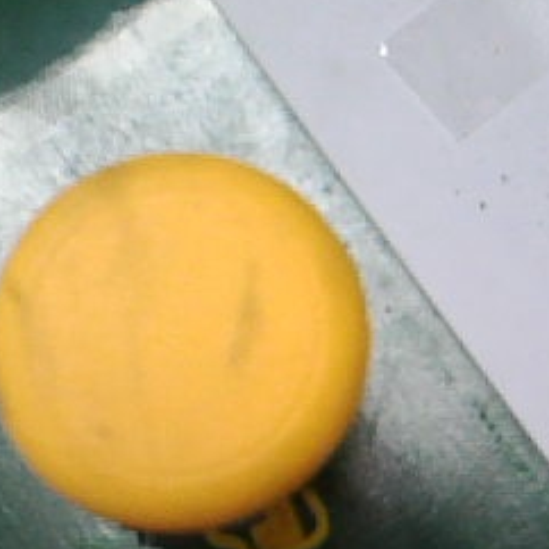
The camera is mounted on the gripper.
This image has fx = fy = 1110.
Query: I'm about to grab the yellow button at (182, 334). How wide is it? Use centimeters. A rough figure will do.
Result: Roughly 4 centimeters.
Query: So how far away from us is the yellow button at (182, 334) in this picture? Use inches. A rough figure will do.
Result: Roughly 4 inches.
